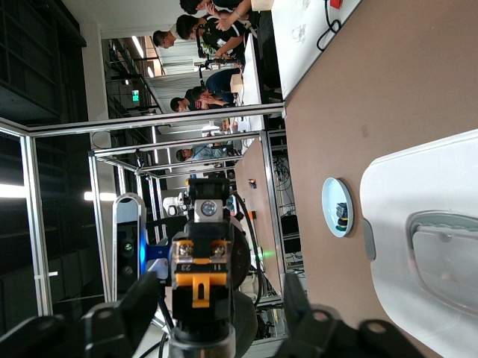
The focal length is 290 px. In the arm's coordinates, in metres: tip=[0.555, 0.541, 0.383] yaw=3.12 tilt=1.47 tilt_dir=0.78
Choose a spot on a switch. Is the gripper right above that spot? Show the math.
Switch: at (200, 283)
Going straight down, the gripper lands at: (221, 285)
Error right in the picture ≈ -0.002 m
Error up in the picture ≈ 0.002 m
Picture right, in the arm's axes = (cos(yaw), sin(yaw)) = (cos(3.12), sin(3.12)) = (-1.000, 0.022)
Picture up, in the arm's axes = (-sin(yaw), cos(yaw)) = (-0.022, -1.000)
Move = error right × picture right + error up × picture up = -0.002 × (-1.000, 0.022) + 0.002 × (-0.022, -1.000) = (0.002, -0.002) m
New position = tip + move = (0.555, 0.541) + (0.002, -0.002) = (0.557, 0.539) m
Length of the move = √(0.002² + (-0.002)²) = 0.003 m
Lined up (within 0.02 m)? 0.003 < 0.02, so yes
